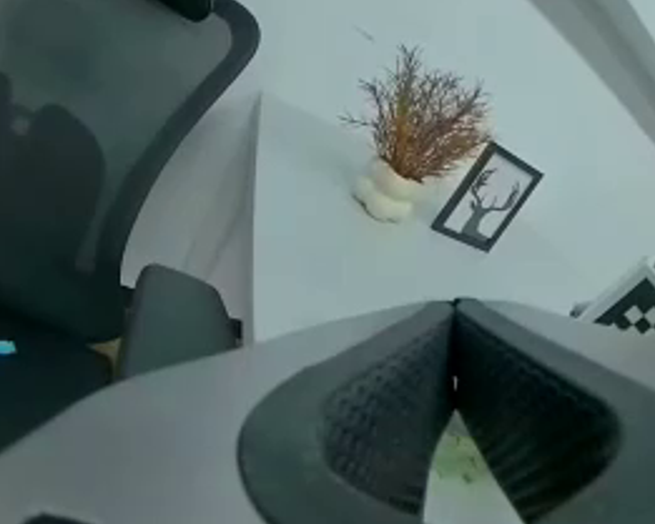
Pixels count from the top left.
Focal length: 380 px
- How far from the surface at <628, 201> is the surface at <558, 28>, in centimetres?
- Around 94.8 centimetres.
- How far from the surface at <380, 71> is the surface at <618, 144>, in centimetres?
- Around 101.0 centimetres.
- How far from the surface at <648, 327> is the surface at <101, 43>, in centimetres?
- Around 69.1 centimetres.
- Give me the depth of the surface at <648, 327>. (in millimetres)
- Roughly 178 millimetres.
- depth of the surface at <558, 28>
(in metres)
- Estimated at 0.771 metres.
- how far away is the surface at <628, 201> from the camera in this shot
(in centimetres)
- Its depth is about 129.4 centimetres.
